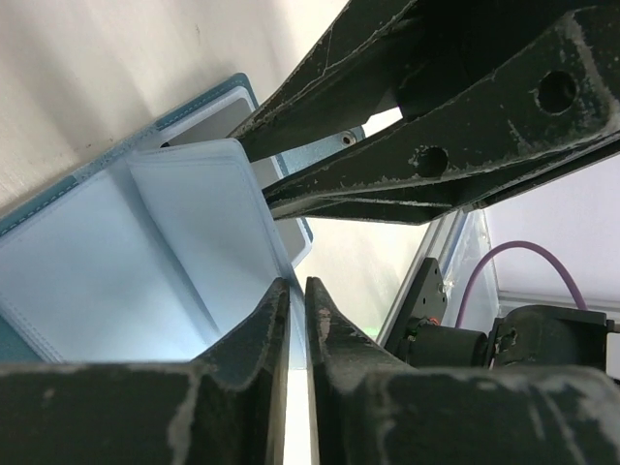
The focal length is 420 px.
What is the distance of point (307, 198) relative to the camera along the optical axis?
13.2 cm

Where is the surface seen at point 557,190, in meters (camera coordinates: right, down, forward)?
(0.318, -0.054, 0.541)

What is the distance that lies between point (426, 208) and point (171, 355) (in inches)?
4.56

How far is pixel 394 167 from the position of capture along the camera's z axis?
11.3cm

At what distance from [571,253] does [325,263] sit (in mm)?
481

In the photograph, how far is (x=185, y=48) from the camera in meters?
0.180

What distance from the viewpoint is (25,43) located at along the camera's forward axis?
0.427 ft

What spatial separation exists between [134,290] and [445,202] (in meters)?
0.116

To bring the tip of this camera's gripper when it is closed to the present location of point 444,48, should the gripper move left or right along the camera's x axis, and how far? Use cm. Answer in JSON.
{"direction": "right", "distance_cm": 4.7}

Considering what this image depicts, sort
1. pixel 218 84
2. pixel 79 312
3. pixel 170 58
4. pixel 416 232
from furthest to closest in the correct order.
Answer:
pixel 416 232
pixel 218 84
pixel 170 58
pixel 79 312

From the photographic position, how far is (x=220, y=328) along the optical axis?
0.181 metres

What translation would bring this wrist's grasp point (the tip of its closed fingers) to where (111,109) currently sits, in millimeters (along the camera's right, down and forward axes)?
(-69, -65, 5)

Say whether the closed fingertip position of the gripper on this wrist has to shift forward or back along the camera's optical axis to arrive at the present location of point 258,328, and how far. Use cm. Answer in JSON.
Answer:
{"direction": "back", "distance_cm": 5.4}

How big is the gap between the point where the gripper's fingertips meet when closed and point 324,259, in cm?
12.2

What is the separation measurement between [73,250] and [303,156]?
13.0 cm

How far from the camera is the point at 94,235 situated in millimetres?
143

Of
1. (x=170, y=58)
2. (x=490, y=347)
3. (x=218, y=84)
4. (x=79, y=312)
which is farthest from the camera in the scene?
(x=490, y=347)

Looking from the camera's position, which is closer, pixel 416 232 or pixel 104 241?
pixel 104 241

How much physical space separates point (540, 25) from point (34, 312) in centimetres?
15.9

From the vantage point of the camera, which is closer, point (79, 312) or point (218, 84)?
point (79, 312)

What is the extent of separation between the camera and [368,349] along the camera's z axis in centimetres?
8.5

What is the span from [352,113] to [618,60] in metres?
0.089

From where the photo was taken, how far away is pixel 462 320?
49.8cm

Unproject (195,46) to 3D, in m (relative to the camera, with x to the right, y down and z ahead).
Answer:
(-0.051, -0.083, 0.185)

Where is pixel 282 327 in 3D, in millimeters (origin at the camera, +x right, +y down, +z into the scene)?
(-7, 23, 99)

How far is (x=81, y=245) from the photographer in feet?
0.460

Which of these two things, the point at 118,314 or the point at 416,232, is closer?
the point at 118,314
